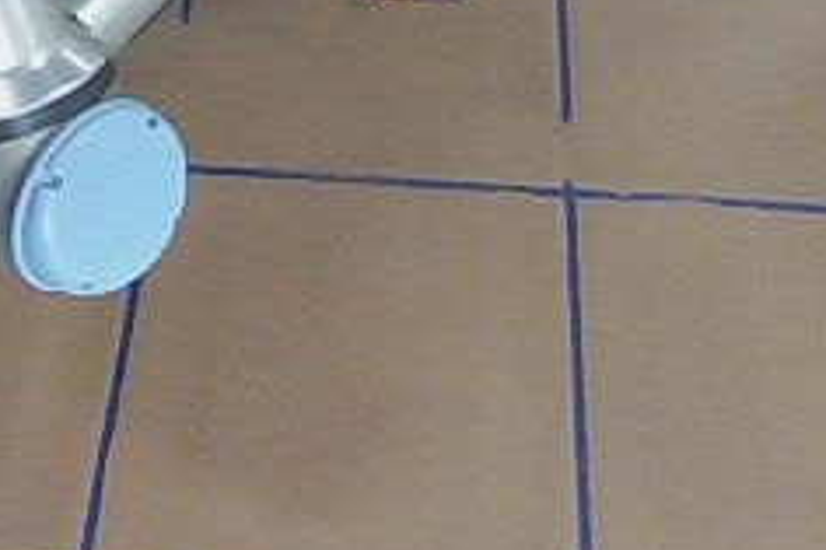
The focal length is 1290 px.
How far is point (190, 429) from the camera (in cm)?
109.4
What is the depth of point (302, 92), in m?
1.304
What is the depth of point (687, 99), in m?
1.302
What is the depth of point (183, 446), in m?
1.086
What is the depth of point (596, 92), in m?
1.308
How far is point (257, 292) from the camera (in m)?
1.170
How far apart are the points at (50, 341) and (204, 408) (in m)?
0.155
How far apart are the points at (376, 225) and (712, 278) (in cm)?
31.2
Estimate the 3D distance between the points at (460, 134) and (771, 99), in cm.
32.0
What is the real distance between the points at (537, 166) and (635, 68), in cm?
17.1
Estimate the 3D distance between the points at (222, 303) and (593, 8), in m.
0.530
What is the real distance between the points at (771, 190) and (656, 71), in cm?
17.6
